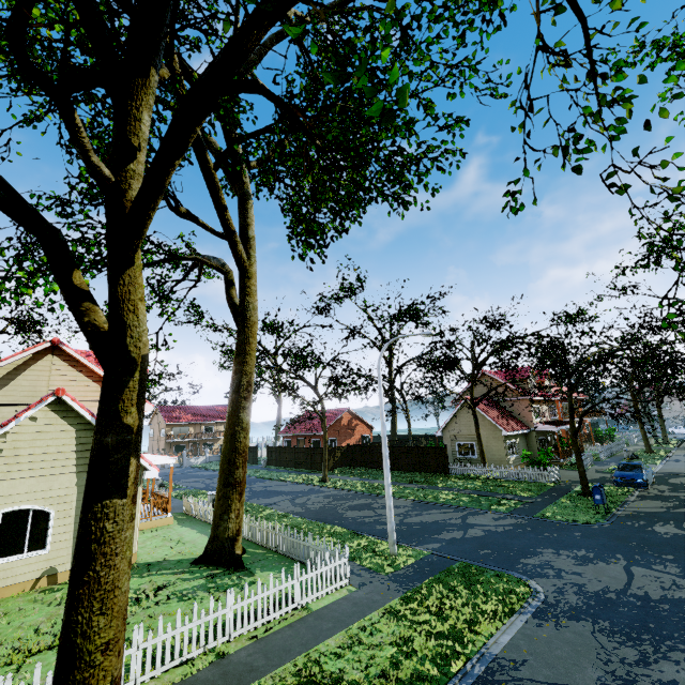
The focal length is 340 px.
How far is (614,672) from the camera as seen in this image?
678 centimetres

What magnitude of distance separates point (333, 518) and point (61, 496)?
12349 millimetres

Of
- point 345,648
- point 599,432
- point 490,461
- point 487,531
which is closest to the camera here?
point 345,648

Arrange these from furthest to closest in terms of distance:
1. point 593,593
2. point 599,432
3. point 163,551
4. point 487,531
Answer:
1. point 599,432
2. point 487,531
3. point 163,551
4. point 593,593

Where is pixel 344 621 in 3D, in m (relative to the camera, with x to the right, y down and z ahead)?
(0.04, 7.24, 8.90)

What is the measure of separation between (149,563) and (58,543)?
3135 mm

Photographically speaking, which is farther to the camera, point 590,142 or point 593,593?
point 593,593

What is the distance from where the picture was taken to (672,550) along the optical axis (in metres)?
12.3

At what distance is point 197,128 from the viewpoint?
16.9ft

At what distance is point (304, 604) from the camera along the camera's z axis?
31.9 feet

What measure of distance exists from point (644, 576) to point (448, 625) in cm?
697

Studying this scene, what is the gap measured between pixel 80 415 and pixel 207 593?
803 cm

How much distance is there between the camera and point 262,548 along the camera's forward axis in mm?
14445

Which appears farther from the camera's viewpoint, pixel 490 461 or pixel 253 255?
pixel 490 461

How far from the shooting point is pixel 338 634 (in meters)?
8.38

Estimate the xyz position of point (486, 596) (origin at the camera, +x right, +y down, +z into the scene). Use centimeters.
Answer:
(410, 724, 976)

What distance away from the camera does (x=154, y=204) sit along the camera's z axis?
550 cm

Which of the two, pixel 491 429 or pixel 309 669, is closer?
pixel 309 669

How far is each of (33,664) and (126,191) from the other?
10.4m

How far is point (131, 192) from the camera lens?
236 inches

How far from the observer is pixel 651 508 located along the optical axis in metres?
17.4

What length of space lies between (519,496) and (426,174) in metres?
19.4

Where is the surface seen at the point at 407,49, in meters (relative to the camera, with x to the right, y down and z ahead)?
(1.99, -9.01, 10.55)
